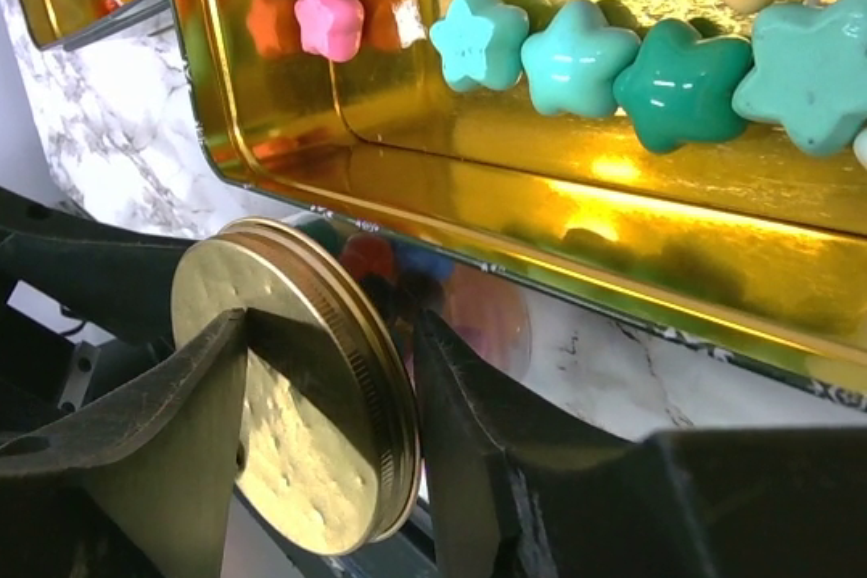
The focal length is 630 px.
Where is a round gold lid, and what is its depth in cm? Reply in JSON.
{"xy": [328, 421], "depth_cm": 13.9}
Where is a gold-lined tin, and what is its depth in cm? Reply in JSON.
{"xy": [293, 131], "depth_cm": 19.4}
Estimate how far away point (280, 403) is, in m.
0.152
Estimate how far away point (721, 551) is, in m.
0.035
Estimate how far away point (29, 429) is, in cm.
21.4
